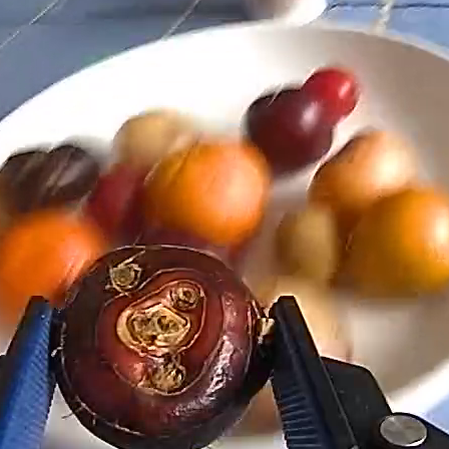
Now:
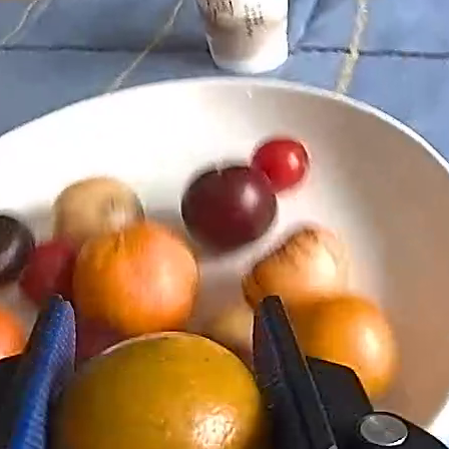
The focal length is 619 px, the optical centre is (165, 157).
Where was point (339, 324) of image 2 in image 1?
[407, 214]
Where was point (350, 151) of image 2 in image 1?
[396, 79]
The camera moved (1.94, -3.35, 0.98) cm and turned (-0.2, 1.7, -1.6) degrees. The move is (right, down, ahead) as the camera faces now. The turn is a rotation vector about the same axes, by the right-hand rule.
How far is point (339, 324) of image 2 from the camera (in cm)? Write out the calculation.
Same point in image 1: (407, 214)
Lens distortion: too large to triangulate
Depth by eye ≈ 17.9 cm
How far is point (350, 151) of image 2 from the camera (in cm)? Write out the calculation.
Same point in image 1: (396, 79)
Lens distortion: too large to triangulate
Depth by eye ≈ 28.2 cm
